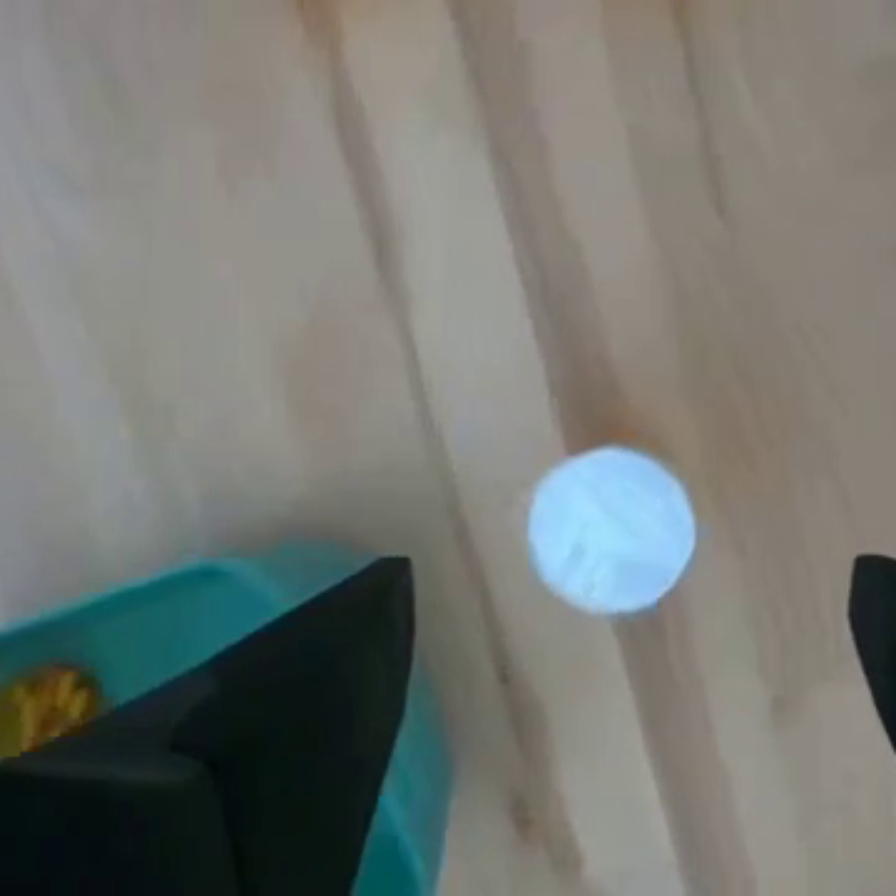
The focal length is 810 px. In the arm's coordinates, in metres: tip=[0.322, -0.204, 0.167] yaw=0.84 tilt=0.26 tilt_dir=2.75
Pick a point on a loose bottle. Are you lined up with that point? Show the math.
Loose bottle: at (613, 528)
Where the gripper would land: (639, 487)
Offset right in the image ≈ -0.006 m
Offset up in the image ≈ -0.011 m
Image right, in the arm's axes = (cos(yaw), sin(yaw)) = (cos(0.84), sin(0.84)) = (0.667, 0.745)
Image up, in the arm's axes = (-sin(yaw), cos(yaw)) = (-0.745, 0.667)
Move = offset right · image right + offset up · image up = -0.006 · (0.667, 0.745) + (-0.011) · (-0.745, 0.667) = (0.004, -0.012) m
New position = tip + move = (0.322, -0.204) + (0.004, -0.012) = (0.326, -0.216) m
Length of the move = √(0.004² + (-0.012)²) = 0.013 m
Lined up (within 0.02 m)? 0.013 < 0.02, so yes
